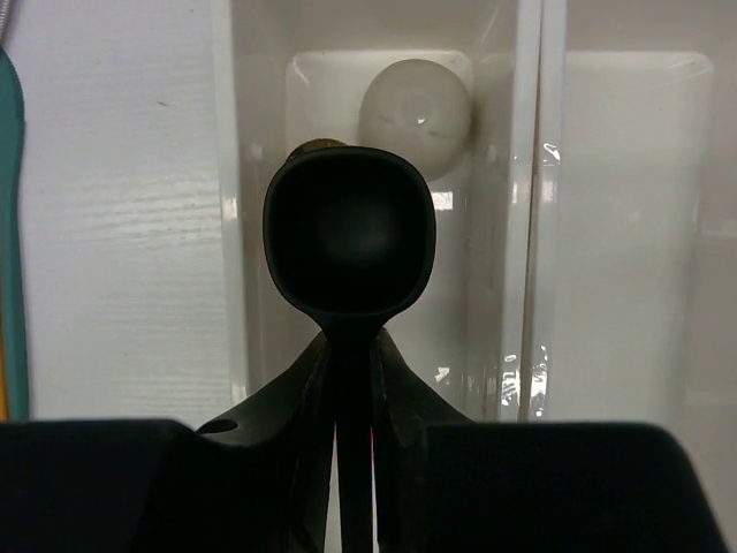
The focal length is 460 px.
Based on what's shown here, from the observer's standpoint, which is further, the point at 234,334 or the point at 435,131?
the point at 435,131

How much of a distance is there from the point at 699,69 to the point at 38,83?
11.11 inches

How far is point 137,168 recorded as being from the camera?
0.202 m

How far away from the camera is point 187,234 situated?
0.205 metres

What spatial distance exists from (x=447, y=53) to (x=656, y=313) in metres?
0.145

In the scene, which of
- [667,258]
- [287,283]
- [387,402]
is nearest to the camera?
[387,402]

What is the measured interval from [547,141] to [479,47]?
2.25 inches

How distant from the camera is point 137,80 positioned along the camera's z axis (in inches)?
7.72

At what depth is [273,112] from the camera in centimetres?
17.8

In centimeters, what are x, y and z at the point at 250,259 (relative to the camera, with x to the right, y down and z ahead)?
(-4.1, -0.7, 15.6)

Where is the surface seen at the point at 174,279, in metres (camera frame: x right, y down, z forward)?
(-0.090, 0.000, 0.208)

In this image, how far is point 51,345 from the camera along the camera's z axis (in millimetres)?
214

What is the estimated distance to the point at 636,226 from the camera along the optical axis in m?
0.196

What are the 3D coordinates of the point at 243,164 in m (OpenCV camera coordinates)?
(-0.041, -0.038, 0.148)

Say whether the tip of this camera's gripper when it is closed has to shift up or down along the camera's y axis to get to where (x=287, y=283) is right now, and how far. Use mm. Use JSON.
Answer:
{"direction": "up", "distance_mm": 18}

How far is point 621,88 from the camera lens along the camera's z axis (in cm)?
18.8

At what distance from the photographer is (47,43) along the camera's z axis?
19.5 cm

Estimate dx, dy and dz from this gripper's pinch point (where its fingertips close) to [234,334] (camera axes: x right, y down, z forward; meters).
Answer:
(-0.041, -0.001, 0.004)

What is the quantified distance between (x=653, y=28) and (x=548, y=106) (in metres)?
0.074

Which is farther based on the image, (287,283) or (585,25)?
(585,25)

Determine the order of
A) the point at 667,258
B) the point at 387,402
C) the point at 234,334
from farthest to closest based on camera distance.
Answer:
the point at 667,258 > the point at 234,334 > the point at 387,402

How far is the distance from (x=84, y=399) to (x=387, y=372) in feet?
0.611

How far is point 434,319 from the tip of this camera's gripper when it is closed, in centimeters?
6.5

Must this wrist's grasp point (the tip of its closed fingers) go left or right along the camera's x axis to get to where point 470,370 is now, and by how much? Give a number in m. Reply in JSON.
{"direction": "right", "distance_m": 0.049}

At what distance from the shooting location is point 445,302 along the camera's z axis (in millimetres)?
203

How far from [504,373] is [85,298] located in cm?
18.9
